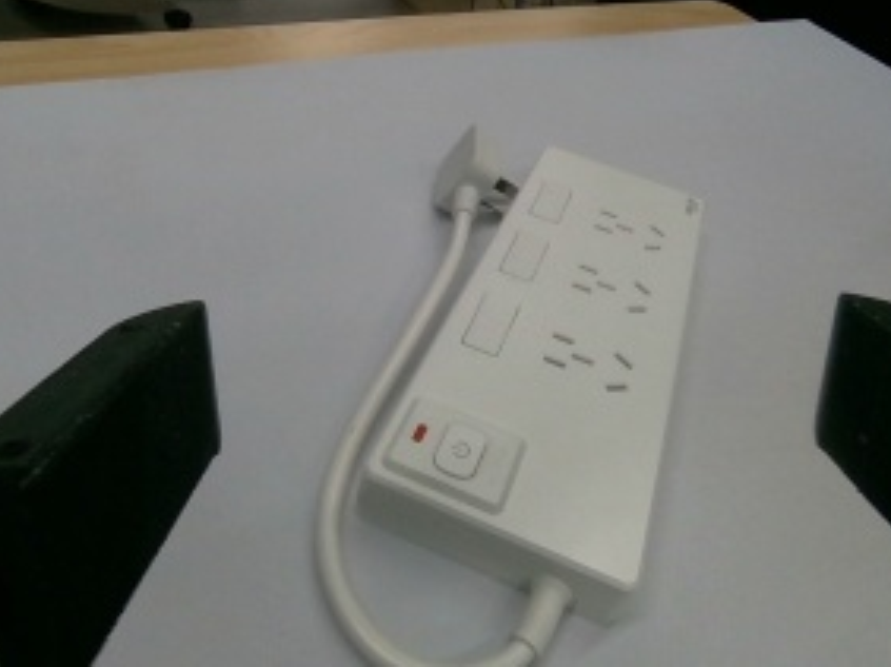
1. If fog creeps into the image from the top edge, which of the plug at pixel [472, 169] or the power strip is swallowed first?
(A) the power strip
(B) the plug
B
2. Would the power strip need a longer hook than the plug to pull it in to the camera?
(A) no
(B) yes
A
